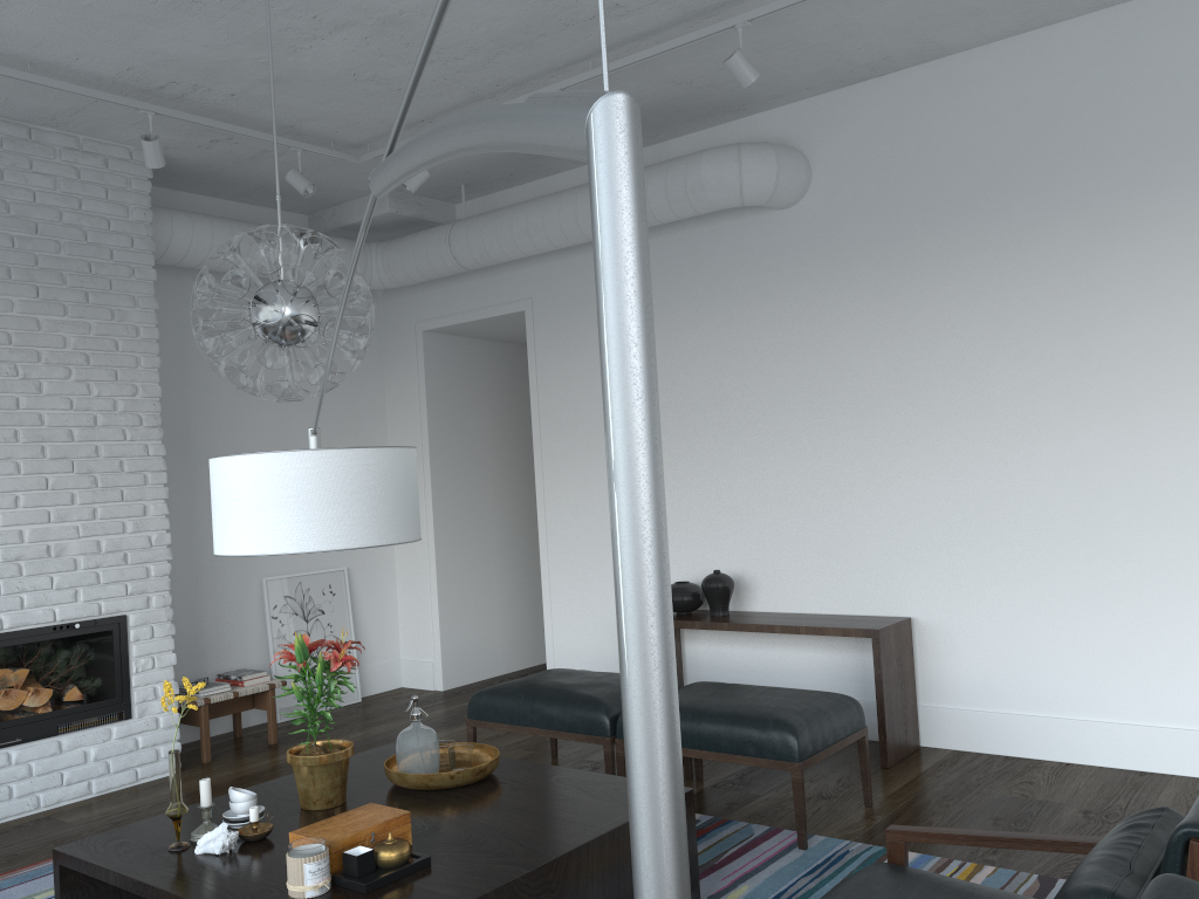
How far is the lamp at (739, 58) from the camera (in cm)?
413.7
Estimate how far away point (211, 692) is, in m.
5.663
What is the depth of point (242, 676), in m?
5.889
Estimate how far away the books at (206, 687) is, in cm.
567.3
